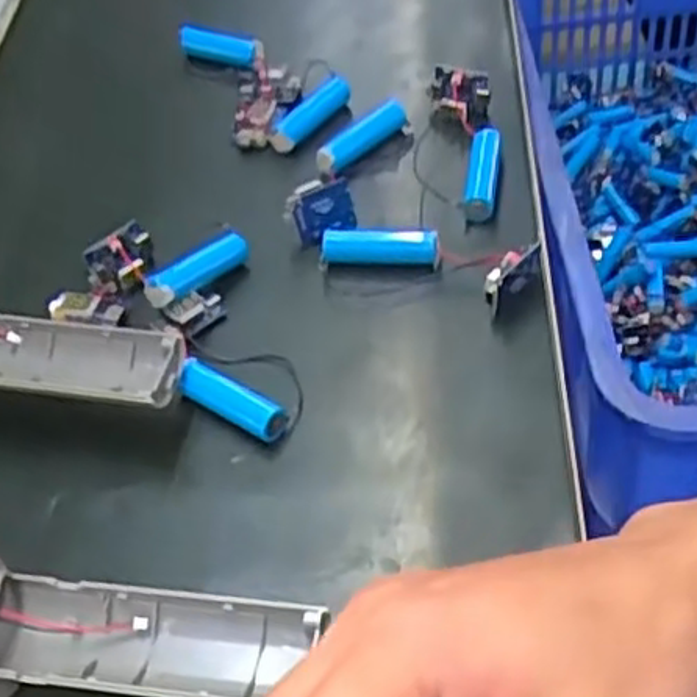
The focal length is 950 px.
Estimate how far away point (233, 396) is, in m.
0.366
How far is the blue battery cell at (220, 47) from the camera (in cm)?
53.1
